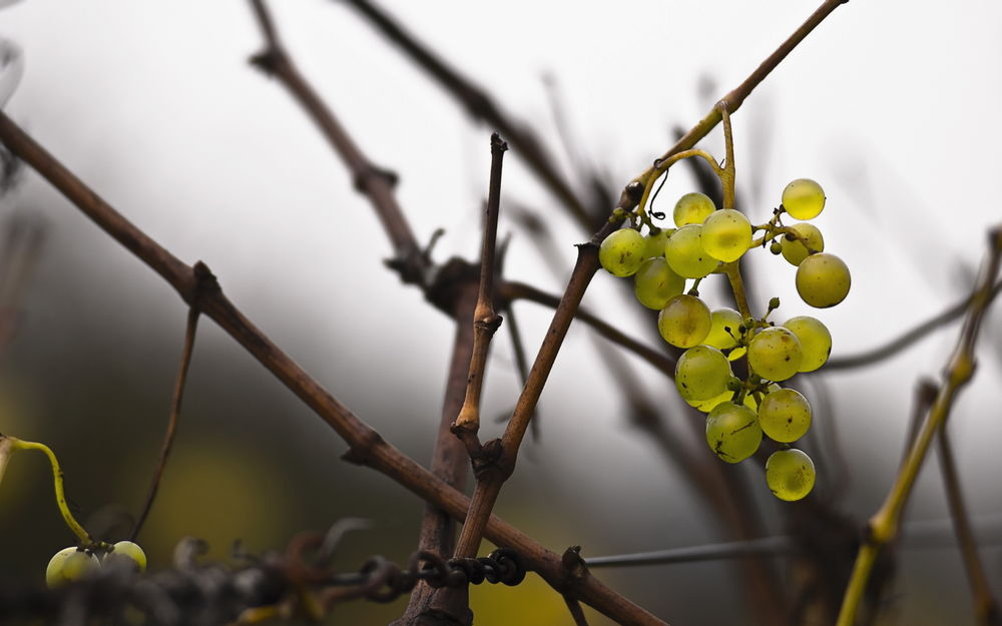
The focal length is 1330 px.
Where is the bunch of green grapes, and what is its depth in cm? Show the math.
Pixel: (737, 329)
Edge pixels: (698, 193), (792, 500)
Apparent span = sqrt((792 - 698)**2 + (500 - 193)**2) = 321 px
Physical span ~ 8.1 cm
Depth = focal length * physical span / apparent span = 1330 * 8.1 / 321 = 33.6 cm
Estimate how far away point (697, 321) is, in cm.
33.5
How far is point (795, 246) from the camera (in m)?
0.337
